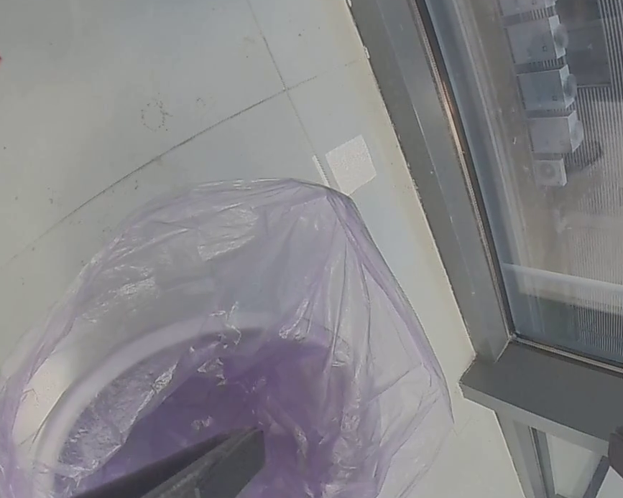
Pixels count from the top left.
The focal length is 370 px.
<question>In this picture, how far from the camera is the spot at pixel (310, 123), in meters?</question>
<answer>0.486</answer>
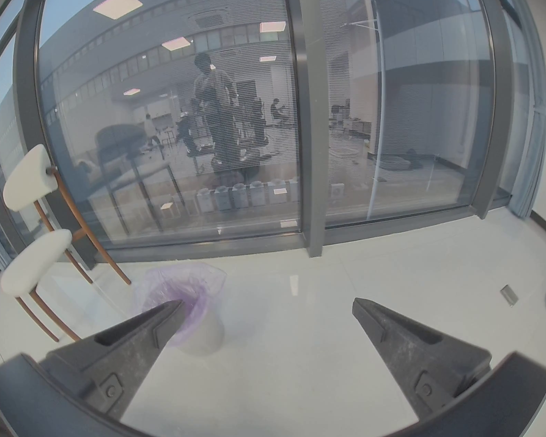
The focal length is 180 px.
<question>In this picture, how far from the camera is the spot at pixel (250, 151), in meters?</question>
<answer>0.774</answer>
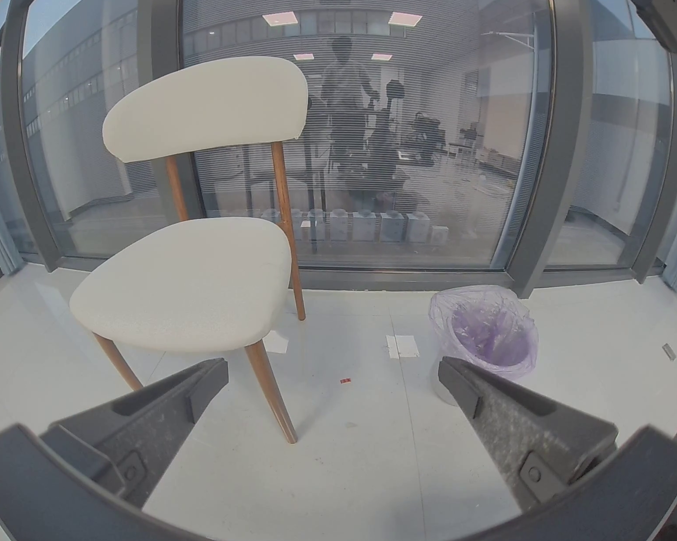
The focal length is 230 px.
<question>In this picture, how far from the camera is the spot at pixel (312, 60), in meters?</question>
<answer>0.597</answer>
